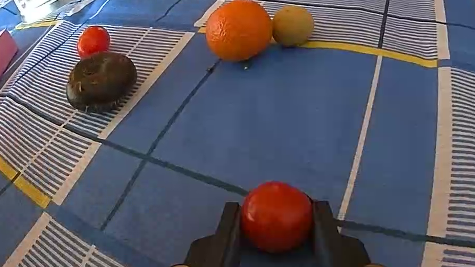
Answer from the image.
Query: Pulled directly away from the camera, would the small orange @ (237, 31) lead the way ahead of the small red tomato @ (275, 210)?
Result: yes
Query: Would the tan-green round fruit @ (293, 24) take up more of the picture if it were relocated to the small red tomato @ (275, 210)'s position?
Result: yes
